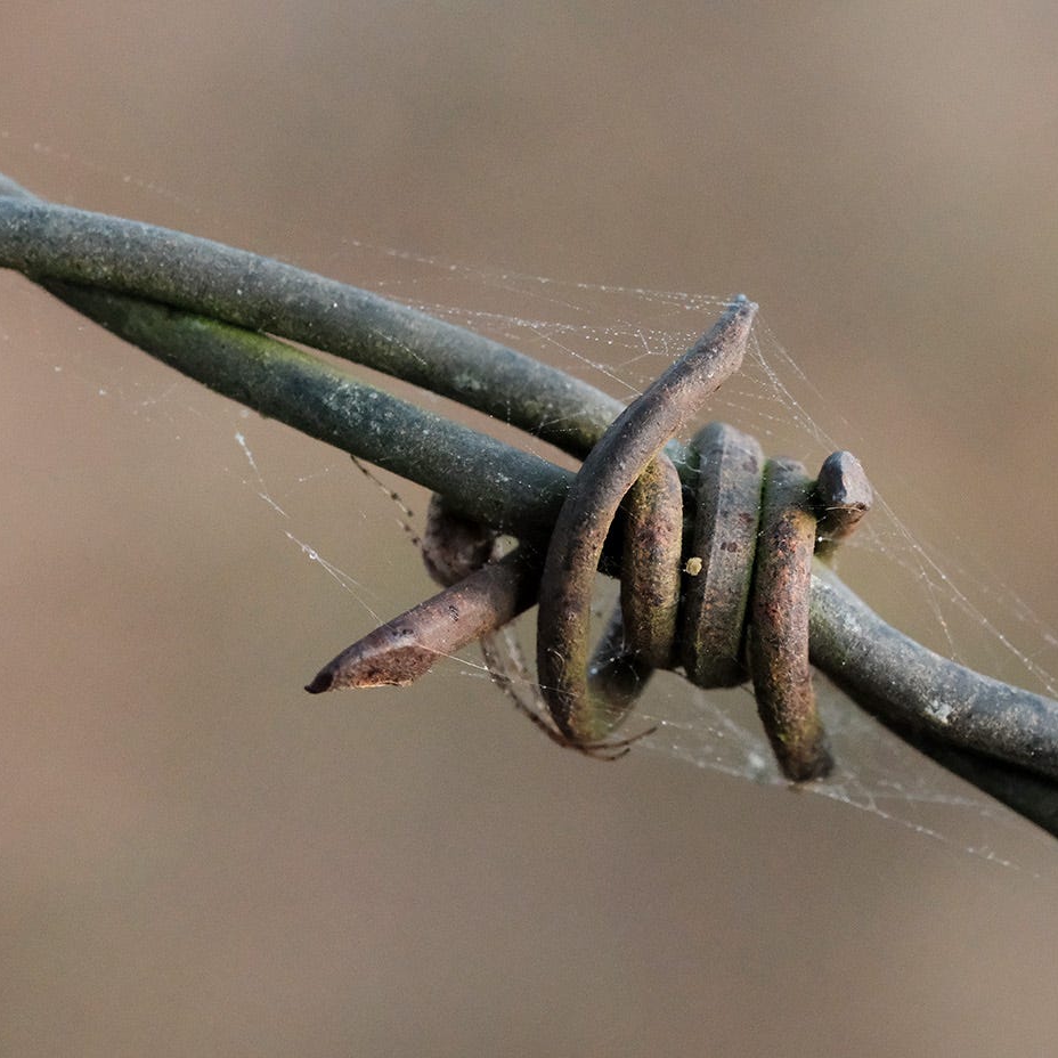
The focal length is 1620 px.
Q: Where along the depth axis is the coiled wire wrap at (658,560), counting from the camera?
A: Somewhere near 50 millimeters.
